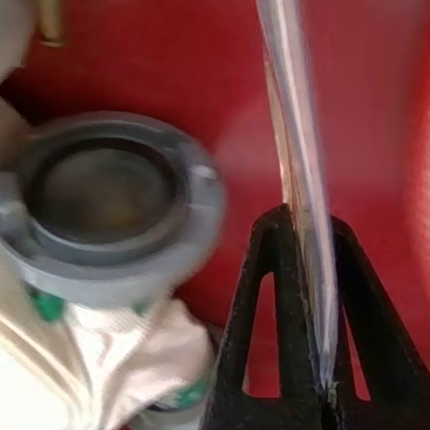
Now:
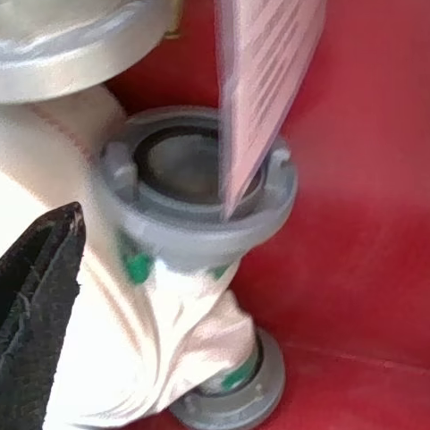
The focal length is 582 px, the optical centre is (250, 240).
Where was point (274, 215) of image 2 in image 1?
[202, 247]
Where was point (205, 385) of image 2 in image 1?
[159, 402]
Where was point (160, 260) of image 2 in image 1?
[70, 300]
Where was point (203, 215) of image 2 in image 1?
[108, 254]
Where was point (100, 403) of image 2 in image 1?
out of view
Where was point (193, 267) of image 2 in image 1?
[110, 305]
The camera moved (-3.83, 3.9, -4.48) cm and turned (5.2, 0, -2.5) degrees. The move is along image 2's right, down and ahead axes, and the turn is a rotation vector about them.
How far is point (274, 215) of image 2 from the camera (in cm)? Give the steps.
In image 1: (202, 247)
Lens distortion: small
Without the rotation = (202, 247) rotated by (-5.2, 0, 2.5) degrees = (200, 298)
Disparity in y = 298 − 215 = 83 px
Pixels from centre = 298 − 240 = 58 px
Depth = (focal length × move down − pixels from centre × move ahead) ÷ disparity = (582 × 3.9 − 58 × (-4.48)) ÷ 83 = (2269.8 − (-259.84)) ÷ 83 = 2529.64 ÷ 83 = 30.5 cm
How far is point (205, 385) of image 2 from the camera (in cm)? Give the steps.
In image 1: (159, 402)
Lens distortion: small
Without the rotation = (159, 402) rotated by (-5.2, 0, 2.5) degrees = (148, 456)
Disparity in y = 456 − 385 = 71 px
Pixels from centre = 456 − 240 = 216 px
Depth = (focal length × move down − pixels from centre × move ahead) ÷ disparity = (582 × 3.9 − 216 × (-4.48)) ÷ 71 = (2269.8 − (-967.68)) ÷ 71 = 3237.48 ÷ 71 = 45.6 cm
